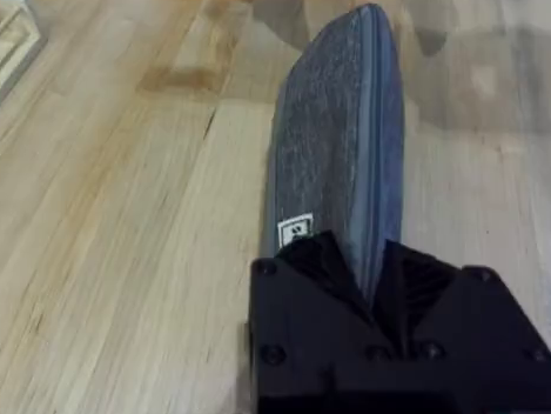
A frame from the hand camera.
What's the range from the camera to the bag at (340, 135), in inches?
8.3 in.
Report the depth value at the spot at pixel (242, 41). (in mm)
368 mm.
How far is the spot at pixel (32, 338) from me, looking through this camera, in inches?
9.0 in.
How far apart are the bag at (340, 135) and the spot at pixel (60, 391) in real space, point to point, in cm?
19.4 cm.
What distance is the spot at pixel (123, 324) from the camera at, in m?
0.236 m.
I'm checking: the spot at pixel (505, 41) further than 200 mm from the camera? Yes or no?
Yes.
